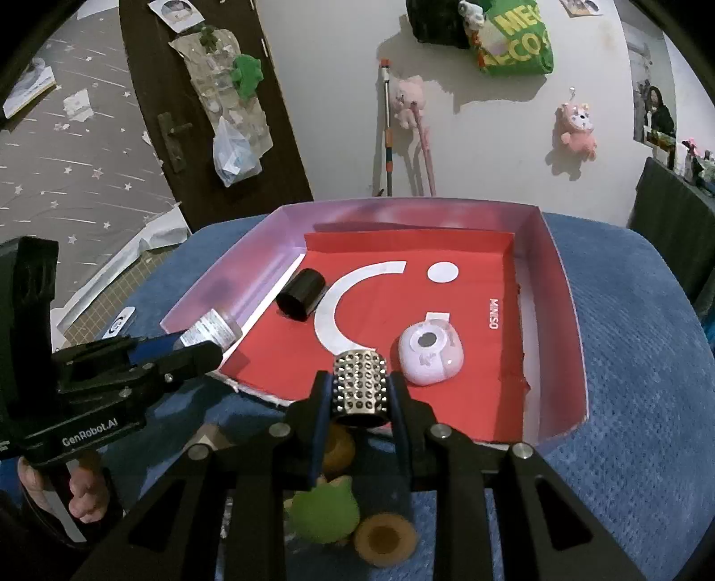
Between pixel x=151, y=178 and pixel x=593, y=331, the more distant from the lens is pixel x=151, y=178.
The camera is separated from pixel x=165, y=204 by 72 cm.
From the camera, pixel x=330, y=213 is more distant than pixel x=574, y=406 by 23 cm.
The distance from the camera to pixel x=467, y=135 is 97 cm.
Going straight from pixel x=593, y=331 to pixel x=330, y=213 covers 32 cm.
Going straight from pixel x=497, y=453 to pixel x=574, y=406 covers 7 cm.
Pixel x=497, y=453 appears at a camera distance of 7 cm.
